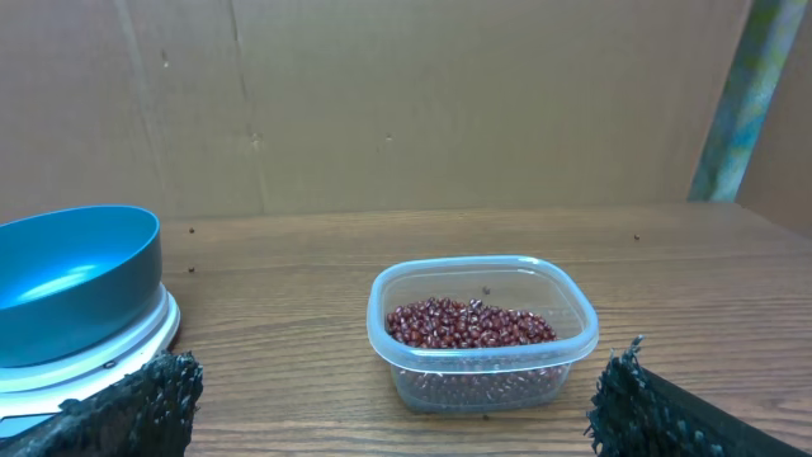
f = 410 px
In the gripper frame, the vertical correction needed to align with the scale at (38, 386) is 15.2cm down.
The z-distance from the camera to the bowl at (80, 253) is 39.3cm.
For alignment with the scale, the direction of travel is left.
